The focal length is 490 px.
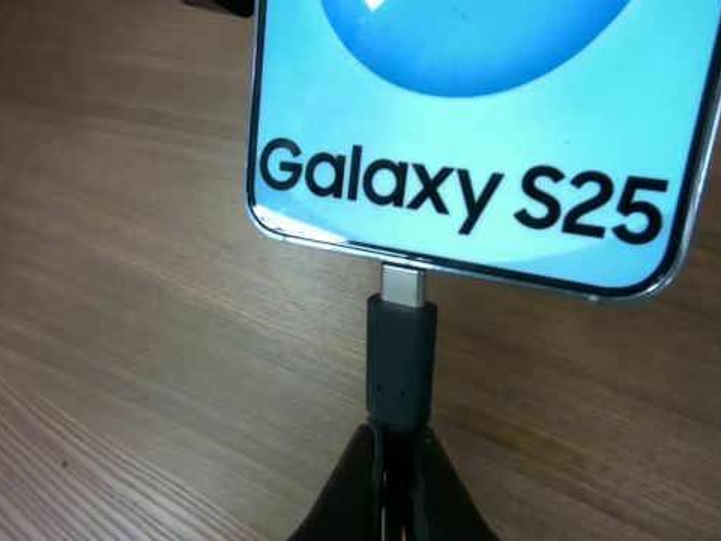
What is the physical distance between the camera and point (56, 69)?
521 mm

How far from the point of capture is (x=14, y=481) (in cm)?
40.4

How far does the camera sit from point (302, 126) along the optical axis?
0.258ft

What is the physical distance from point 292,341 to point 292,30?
296 millimetres

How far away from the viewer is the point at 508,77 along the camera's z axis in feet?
0.214

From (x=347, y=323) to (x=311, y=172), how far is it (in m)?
0.273

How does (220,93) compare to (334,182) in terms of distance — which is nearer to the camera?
(334,182)

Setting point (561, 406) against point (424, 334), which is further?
point (561, 406)

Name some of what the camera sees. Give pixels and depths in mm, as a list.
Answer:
- black connector (404, 361): 87 mm

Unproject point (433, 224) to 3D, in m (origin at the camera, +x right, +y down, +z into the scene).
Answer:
(0.011, -0.007, 0.072)

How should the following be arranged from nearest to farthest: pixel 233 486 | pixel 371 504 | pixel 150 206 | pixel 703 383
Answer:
pixel 371 504 → pixel 703 383 → pixel 233 486 → pixel 150 206

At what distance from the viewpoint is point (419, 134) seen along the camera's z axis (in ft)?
0.234

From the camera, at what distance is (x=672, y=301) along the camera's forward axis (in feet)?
0.933

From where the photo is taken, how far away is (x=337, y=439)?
0.328 metres

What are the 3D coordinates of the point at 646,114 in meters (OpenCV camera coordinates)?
(0.037, -0.020, 0.059)

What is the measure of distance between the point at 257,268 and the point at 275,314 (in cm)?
4.1

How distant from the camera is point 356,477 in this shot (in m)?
0.071

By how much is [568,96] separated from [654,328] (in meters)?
0.274
